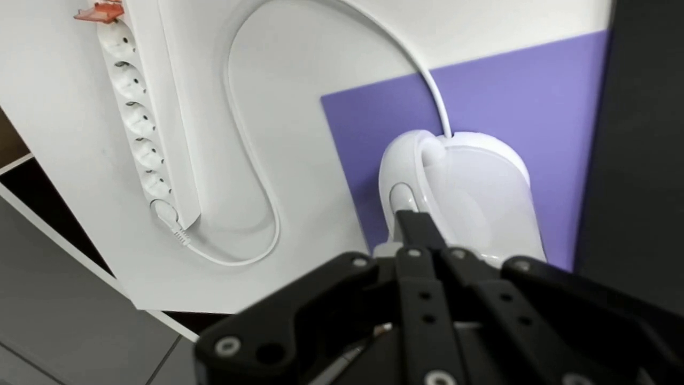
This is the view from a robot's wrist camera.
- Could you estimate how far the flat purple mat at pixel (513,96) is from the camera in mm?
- 357 millimeters
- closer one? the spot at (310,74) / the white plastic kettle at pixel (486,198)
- The white plastic kettle at pixel (486,198)
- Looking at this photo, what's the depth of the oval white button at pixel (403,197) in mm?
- 260 millimeters
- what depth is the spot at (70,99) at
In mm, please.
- 484 millimeters
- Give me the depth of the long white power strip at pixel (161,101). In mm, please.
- 426 millimeters
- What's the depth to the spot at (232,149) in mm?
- 467 millimeters
